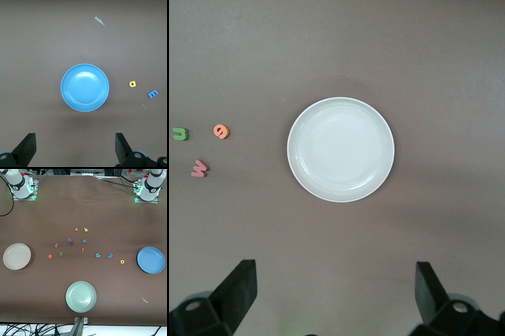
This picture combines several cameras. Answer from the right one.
**Question:** If I'm looking through this camera, how far away is the beige plate seen at (340, 149) in cm? Number only.
**Answer:** 52.0

**Question:** Camera distance of point (238, 151) in cm? Number only.
**Answer:** 54.2

**Question:** Tell me the distance from the viewpoint to point (439, 19). I need it in cm. Number only.
**Answer:** 45.4

**Question:** How far back from the lens is point (203, 206) in cm? Number only.
**Answer:** 57.8

**Question:** Depth of point (283, 151) from the viewer in cm? Number only.
**Answer:** 53.5

**Question:** More than 200 cm between the camera and point (277, 274)?
**Answer:** No

**Question:** What distance is point (457, 96) from the camera at in cm? Number only.
**Answer:** 48.4

